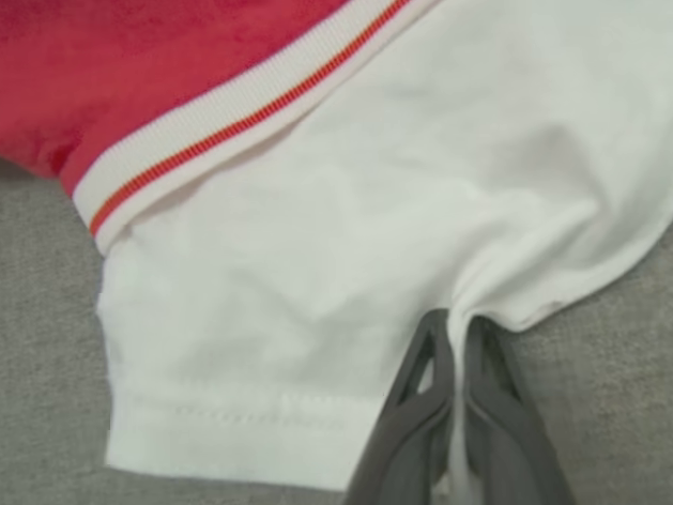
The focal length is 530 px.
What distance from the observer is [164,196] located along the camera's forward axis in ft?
0.386

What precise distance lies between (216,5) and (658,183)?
0.095m

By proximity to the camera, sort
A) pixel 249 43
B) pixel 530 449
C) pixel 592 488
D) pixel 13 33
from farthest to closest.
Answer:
pixel 13 33 > pixel 249 43 > pixel 592 488 > pixel 530 449

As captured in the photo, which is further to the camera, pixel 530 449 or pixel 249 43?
pixel 249 43

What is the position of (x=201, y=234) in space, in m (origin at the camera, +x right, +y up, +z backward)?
(-0.026, 0.003, -0.113)

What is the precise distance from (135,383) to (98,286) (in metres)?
0.033

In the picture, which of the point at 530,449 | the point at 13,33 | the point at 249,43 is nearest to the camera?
the point at 530,449

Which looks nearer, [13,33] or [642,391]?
[642,391]

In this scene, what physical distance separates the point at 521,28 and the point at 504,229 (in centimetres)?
3.4

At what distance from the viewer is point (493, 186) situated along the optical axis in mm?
90

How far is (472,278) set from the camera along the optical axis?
8.9 cm

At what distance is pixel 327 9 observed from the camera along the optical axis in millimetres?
108

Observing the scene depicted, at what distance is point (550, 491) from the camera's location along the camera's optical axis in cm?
5.6

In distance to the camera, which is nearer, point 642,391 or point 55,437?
point 642,391

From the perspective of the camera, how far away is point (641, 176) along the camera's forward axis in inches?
3.09

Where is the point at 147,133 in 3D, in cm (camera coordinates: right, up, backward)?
(-3.8, 2.5, -12.1)

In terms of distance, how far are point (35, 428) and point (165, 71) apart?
0.279ft

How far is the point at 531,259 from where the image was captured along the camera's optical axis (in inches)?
3.32

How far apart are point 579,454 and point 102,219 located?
0.352 feet

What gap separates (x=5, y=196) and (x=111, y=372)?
0.250ft

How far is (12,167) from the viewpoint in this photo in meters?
0.170

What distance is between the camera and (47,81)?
13.1 cm

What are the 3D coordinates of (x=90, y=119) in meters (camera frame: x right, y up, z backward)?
(-0.051, 0.028, -0.126)
